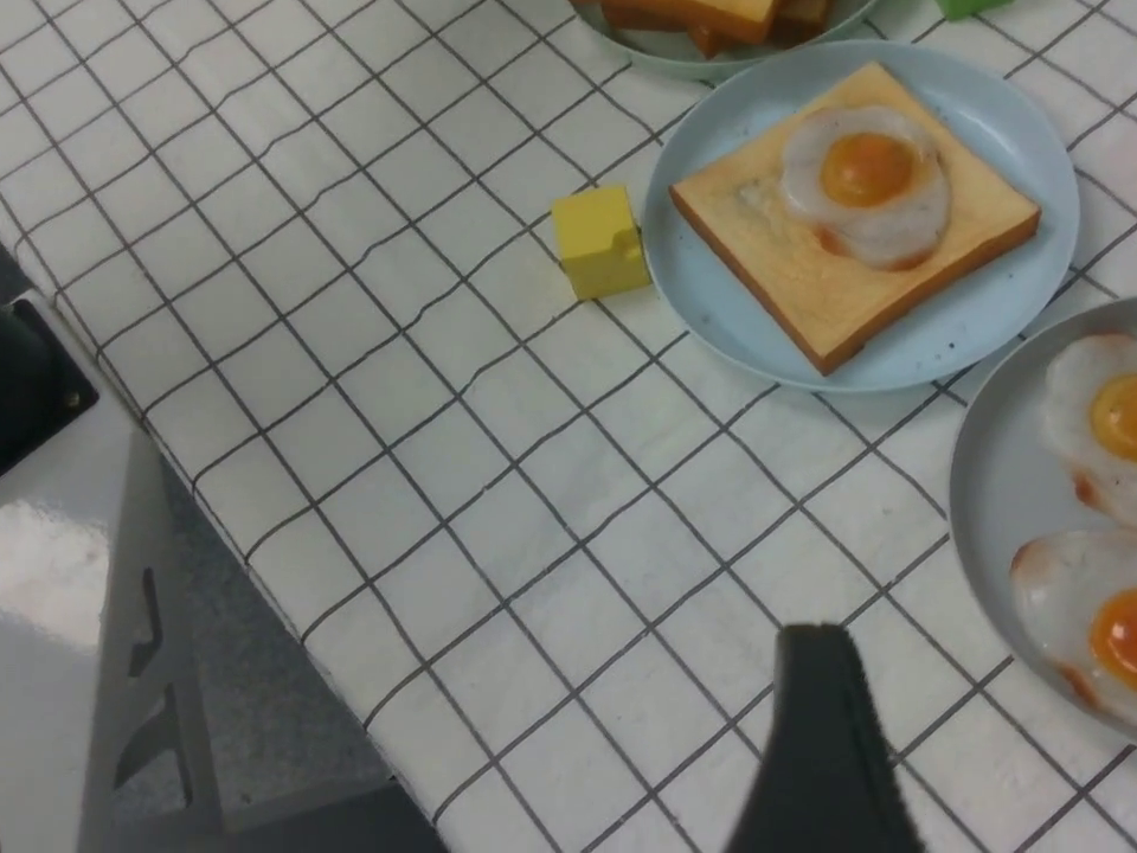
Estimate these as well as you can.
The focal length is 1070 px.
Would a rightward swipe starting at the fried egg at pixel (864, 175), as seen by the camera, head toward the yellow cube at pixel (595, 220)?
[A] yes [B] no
[B] no
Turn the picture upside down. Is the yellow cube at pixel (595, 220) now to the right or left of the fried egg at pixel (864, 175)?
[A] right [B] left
[A] right
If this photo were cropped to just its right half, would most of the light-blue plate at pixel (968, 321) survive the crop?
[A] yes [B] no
[A] yes
